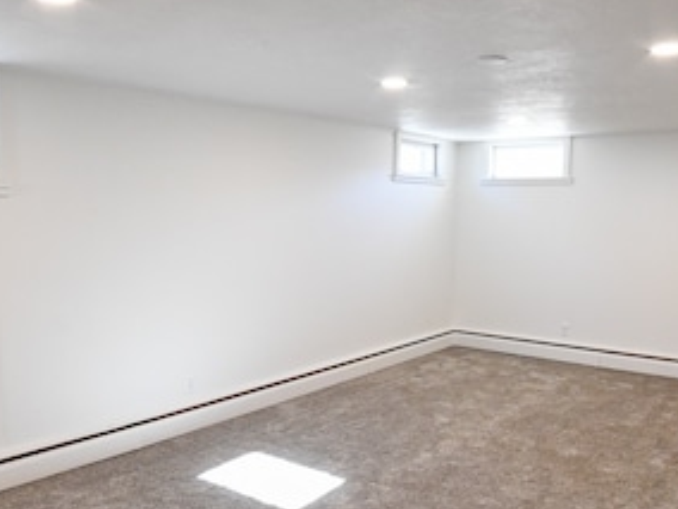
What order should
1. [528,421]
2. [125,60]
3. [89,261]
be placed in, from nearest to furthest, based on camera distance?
[125,60] < [89,261] < [528,421]

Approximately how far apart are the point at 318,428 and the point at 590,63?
9.24 feet

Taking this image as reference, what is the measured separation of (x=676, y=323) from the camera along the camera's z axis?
608 centimetres

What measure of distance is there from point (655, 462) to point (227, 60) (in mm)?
3400

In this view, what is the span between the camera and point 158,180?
14.1 ft

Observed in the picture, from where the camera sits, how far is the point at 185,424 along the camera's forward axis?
438 cm

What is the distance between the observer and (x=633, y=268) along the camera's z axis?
20.7 ft

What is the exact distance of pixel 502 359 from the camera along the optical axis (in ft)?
21.9

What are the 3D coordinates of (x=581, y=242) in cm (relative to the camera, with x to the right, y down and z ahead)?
(242, -10, 659)

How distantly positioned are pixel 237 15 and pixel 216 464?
101 inches

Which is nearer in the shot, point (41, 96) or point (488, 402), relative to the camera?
point (41, 96)

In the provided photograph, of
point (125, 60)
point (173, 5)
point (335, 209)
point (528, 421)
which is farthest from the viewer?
point (335, 209)

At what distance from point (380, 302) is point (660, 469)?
3.09m

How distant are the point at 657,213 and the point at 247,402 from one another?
13.6ft

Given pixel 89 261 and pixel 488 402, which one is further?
pixel 488 402

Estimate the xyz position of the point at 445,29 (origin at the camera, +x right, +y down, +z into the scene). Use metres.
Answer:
(0.42, -0.89, 2.66)

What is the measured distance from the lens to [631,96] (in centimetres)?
420

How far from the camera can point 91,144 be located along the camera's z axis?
393cm

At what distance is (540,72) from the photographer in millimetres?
3482

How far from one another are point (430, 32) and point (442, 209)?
459 centimetres

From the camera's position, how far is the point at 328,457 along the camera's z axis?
3961 mm

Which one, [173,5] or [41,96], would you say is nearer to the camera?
[173,5]

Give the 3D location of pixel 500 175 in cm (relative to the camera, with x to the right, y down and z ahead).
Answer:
(174, -83, 715)
